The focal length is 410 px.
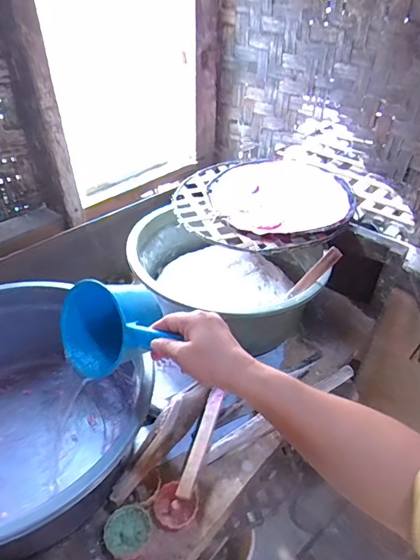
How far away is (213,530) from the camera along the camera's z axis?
0.587m

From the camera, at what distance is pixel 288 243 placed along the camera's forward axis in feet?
2.720

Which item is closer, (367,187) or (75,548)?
(75,548)

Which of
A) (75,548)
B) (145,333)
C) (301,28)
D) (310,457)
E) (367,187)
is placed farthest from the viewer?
(367,187)

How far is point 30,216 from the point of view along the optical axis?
0.930 metres

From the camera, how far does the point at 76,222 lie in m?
0.946

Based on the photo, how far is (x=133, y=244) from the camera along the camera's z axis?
32.42 inches

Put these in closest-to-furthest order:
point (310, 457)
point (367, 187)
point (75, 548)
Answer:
point (310, 457) → point (75, 548) → point (367, 187)

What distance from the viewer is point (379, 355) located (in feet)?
3.525

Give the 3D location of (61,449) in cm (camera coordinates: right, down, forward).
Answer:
(-24.2, 27.7, 66.4)

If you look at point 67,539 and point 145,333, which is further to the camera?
point 67,539

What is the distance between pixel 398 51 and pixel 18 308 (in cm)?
89.6

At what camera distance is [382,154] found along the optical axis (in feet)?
3.095

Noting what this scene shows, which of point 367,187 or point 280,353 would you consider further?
point 367,187

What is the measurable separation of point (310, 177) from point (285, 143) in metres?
0.152

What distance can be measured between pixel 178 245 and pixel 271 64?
50.9cm

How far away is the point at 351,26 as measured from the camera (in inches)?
33.84

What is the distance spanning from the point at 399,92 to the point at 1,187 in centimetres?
88.2

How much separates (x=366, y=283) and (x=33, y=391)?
0.710m

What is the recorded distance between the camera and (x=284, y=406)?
1.230 ft

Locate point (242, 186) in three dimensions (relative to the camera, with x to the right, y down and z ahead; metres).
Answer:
(0.082, -0.233, 1.016)

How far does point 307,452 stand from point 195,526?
297mm

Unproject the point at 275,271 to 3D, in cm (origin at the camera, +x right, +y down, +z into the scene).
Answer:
(15.1, -2.0, 94.8)
